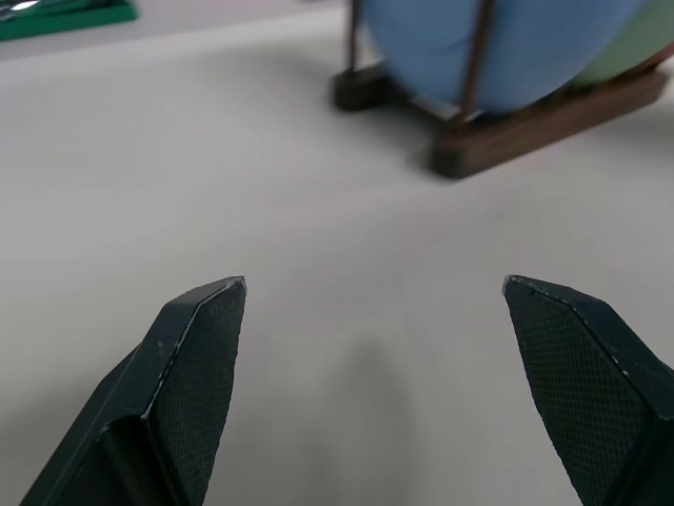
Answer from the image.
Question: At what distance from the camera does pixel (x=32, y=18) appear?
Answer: about 39.3 cm

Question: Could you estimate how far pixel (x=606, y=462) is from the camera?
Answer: about 6.6 cm

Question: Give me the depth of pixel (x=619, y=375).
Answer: about 6.3 cm

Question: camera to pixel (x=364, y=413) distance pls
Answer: about 12.1 cm

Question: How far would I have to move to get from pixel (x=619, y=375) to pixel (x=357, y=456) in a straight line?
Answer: about 7.2 cm

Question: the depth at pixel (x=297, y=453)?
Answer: about 10.9 cm

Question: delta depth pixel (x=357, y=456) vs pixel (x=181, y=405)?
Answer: about 4.7 cm

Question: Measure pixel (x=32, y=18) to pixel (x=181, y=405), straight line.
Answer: about 49.1 cm

